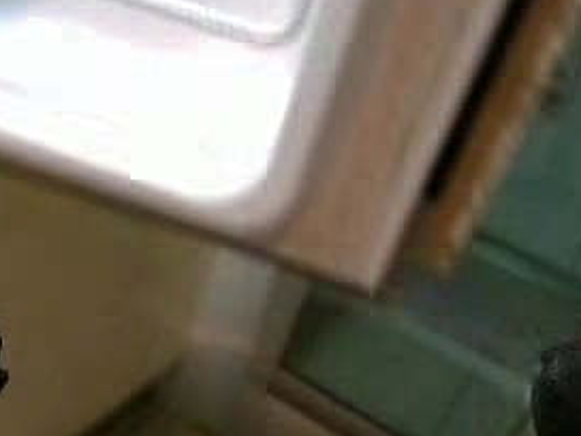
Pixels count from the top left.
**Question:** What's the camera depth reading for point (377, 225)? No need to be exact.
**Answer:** around 296 mm

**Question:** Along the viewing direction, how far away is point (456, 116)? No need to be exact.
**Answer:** around 310 mm

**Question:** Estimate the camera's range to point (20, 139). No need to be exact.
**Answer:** around 293 mm

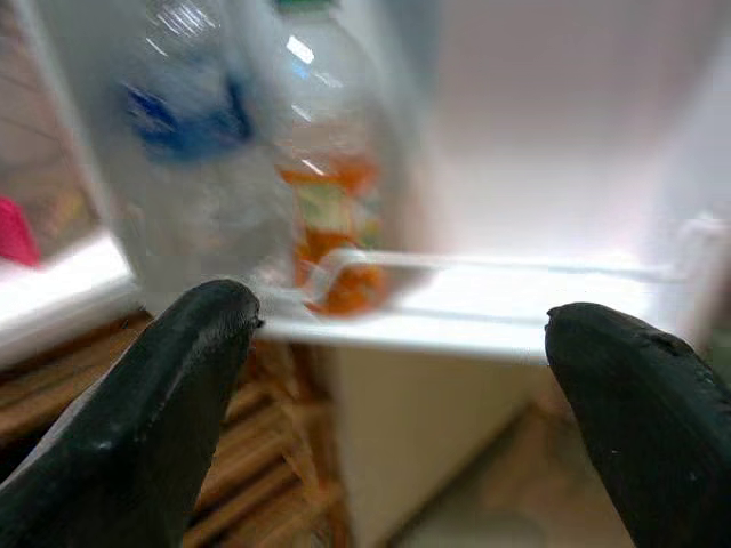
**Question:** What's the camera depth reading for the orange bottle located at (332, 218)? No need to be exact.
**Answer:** around 229 mm

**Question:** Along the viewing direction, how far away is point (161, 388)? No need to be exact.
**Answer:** around 63 mm

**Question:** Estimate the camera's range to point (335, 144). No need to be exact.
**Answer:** around 216 mm

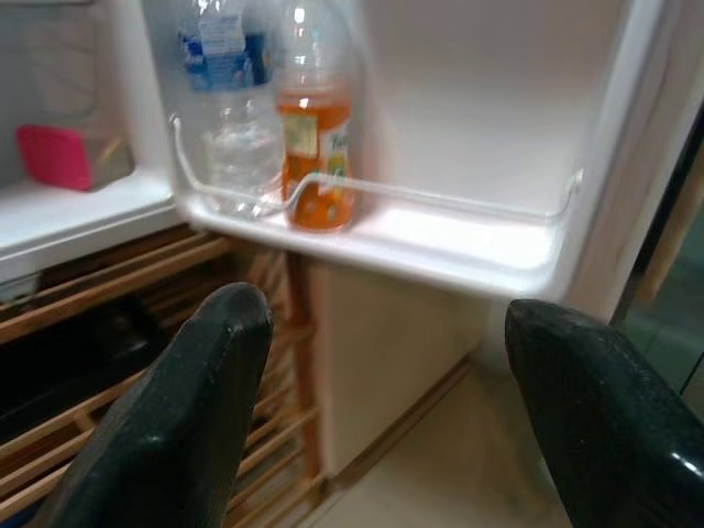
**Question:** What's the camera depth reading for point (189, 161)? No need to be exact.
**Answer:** around 357 mm

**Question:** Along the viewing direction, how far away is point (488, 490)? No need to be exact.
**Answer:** around 860 mm

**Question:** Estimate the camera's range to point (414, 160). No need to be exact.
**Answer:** around 332 mm

